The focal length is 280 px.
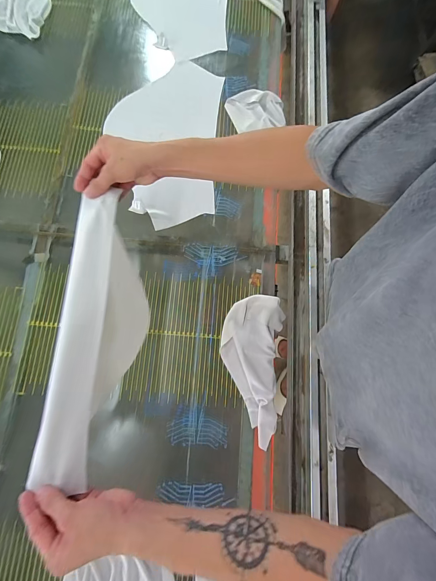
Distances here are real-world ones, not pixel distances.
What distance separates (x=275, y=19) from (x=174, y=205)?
680 mm

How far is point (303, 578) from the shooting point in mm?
304

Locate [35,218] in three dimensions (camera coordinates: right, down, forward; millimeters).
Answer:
(-441, -176, 662)

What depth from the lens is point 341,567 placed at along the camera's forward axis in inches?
11.65

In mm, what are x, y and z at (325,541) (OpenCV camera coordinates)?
(121, 280, 328)

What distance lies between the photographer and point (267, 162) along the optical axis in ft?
1.252

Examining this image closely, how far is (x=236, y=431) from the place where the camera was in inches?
23.26

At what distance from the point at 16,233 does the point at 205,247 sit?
1.469ft

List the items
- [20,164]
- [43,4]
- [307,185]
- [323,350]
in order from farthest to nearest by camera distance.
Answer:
[43,4] > [20,164] > [323,350] > [307,185]

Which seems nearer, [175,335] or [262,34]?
[175,335]

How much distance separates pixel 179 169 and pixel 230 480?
23.10 inches

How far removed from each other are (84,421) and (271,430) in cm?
35.5

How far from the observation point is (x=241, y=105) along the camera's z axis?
725 millimetres

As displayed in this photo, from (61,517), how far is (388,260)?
48.3 centimetres

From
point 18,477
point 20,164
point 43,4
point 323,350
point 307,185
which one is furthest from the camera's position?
point 43,4

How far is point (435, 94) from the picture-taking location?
0.236 m

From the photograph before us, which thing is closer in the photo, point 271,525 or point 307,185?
point 271,525

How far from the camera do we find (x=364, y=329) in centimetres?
35.0

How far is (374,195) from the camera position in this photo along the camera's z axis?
0.334 metres

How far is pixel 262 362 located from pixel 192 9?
1253mm

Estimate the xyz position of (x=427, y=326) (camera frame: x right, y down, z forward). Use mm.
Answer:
(197, 33, 266)

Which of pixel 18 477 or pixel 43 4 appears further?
pixel 43 4

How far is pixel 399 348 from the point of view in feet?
1.002
